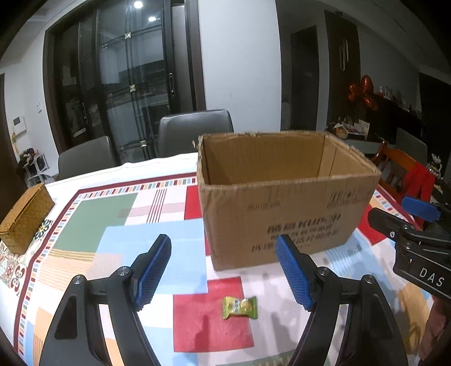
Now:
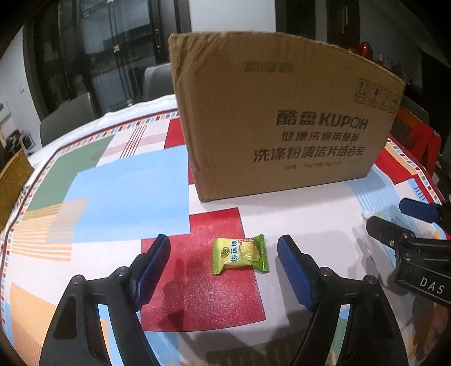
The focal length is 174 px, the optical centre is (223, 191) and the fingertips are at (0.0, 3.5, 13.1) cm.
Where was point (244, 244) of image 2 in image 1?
[243, 301]
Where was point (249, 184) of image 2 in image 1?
[248, 261]
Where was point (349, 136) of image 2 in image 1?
[324, 227]
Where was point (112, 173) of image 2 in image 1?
[140, 235]
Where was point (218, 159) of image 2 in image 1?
[228, 250]
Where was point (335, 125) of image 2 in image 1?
[311, 225]
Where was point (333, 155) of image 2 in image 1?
[311, 240]
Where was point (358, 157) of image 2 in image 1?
[334, 235]
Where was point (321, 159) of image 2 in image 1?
[301, 244]
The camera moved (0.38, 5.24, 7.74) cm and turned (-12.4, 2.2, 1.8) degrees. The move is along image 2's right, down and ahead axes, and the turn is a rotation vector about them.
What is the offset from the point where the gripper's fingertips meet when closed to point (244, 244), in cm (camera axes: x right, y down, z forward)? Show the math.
Match in image 1: (243, 301)
Lens distortion: too large to triangulate
Depth by eye ≈ 12.9 cm
Right of the camera ≈ 1.6 cm
Down from the camera ≈ 4.1 cm
From the fingertips = (right, down, depth) - fingertips = (1.6, 4.1, 12.9) - (0.0, 3.5, 13.1) = (1.6, 0.6, -0.2) cm
Between the fingers? yes
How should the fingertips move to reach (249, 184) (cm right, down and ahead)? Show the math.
Match in image 1: (248, 261)
Lens distortion: too large to triangulate
Depth by eye ≈ 16.1 cm
Right of the camera = (x - centre x) · depth / focal length = (249 - 223) · 16.1 / 174 = 2.4 cm
Down from the camera = (y - centre y) · depth / focal length = (184 - 191) · 16.1 / 174 = -0.6 cm
From the fingertips = (right, down, depth) - fingertips = (2.4, -0.6, 16.1) - (0.0, 3.5, 13.1) = (2.4, -4.1, 3.0) cm
Between the fingers? no
